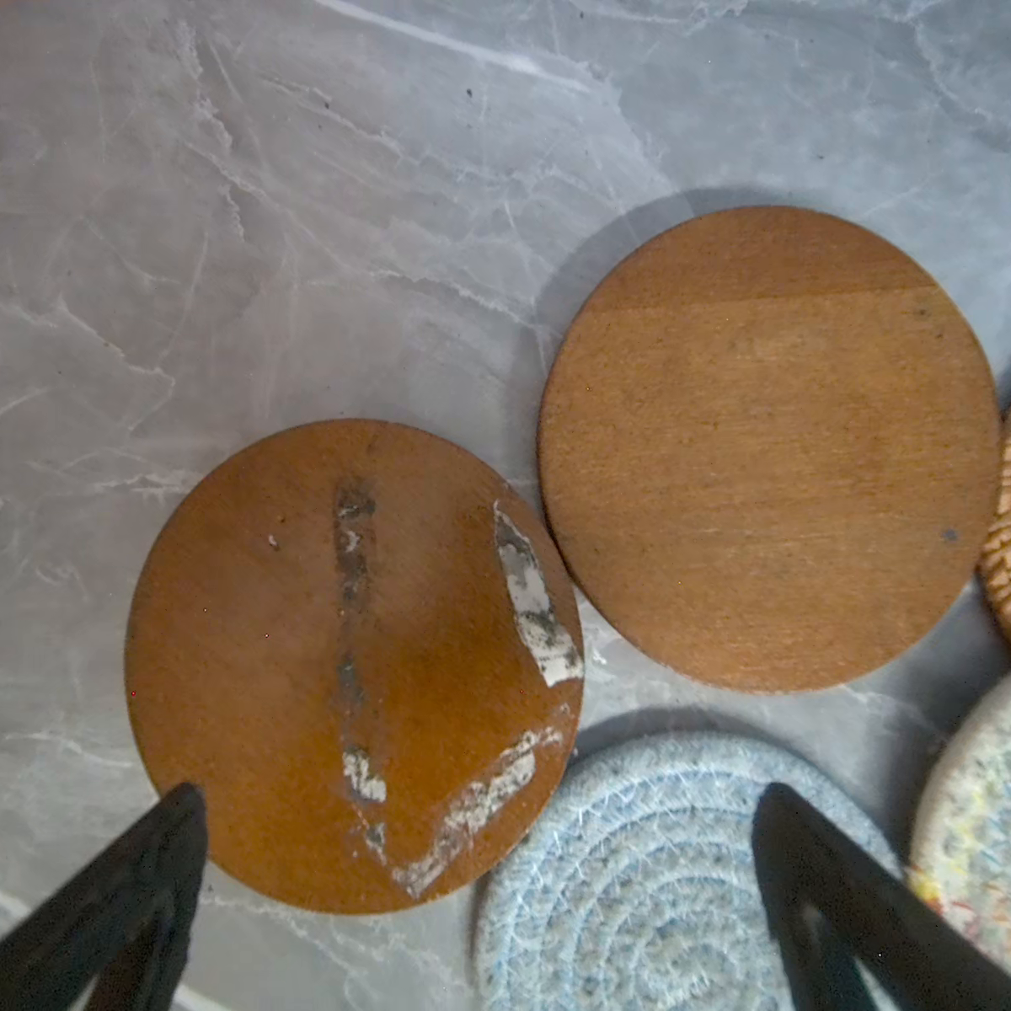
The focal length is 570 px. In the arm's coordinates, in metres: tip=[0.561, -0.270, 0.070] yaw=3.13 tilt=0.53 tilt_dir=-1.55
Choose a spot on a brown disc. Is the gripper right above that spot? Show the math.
Brown disc: pixel (346, 682)
Going straight down, the gripper lands at: (479, 736)
Offset right in the image ~ -0.031 m
Offset up in the image ~ 0.012 m
Image right, in the arm's axes = (cos(yaw), sin(yaw)) = (cos(3.13), sin(3.13)) = (-1.000, 0.012)
Image up, in the arm's axes = (-sin(yaw), cos(yaw)) = (-0.012, -1.000)
Move = offset right * image right + offset up * image up = -0.031 * (-1.000, 0.012) + 0.012 * (-0.012, -1.000) = (0.031, -0.012) m
Target = tip + move = (0.561, -0.270) + (0.031, -0.012) = (0.592, -0.282) m
Distance to move = sqrt(0.031**2 + (-0.012)**2) = 0.033 m
Lined up (within 0.02 m)? 0.033 >= 0.02, so no
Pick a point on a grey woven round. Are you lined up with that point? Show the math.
Grey woven round: pixel (622, 917)
Going straight down, the gripper lands at: (479, 736)
Offset right in the image ~ 0.036 m
Offset up in the image ~ -0.044 m
Image right, in the arm's axes = (cos(yaw), sin(yaw)) = (cos(3.13), sin(3.13)) = (-1.000, 0.012)
Image up, in the arm's axes = (-sin(yaw), cos(yaw)) = (-0.012, -1.000)
Move = offset right * image right + offset up * image up = 0.036 * (-1.000, 0.012) + (-0.044) * (-0.012, -1.000) = (-0.035, 0.044) m
Target = tip + move = (0.561, -0.270) + (-0.035, 0.044) = (0.526, -0.226) m
Distance to move = sqrt((-0.035)**2 + 0.044**2) = 0.056 m
Lined up (within 0.02 m)? 0.056 >= 0.02, so no
